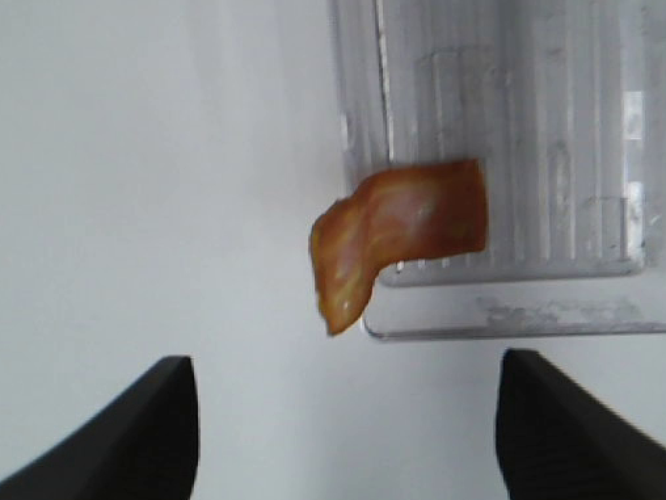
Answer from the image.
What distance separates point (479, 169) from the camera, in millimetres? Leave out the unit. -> 281
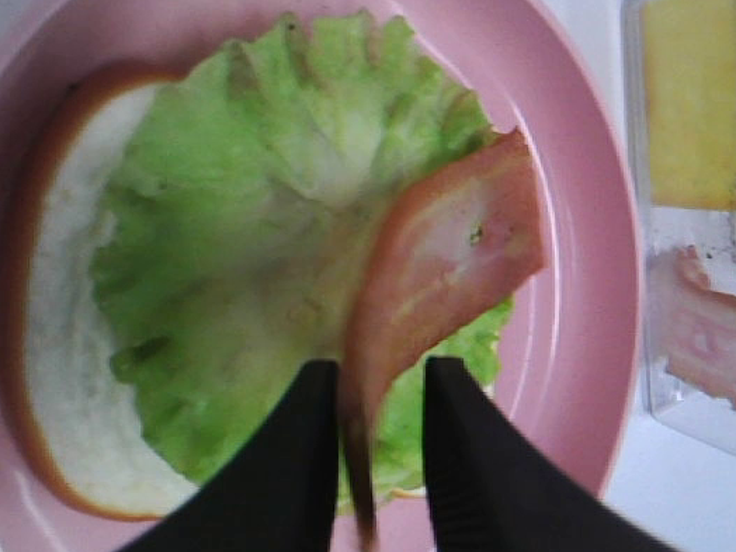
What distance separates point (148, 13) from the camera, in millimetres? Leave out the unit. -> 141
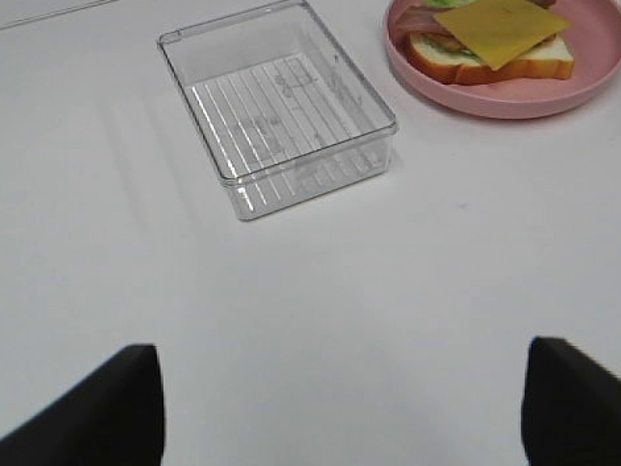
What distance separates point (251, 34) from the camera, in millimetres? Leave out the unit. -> 571
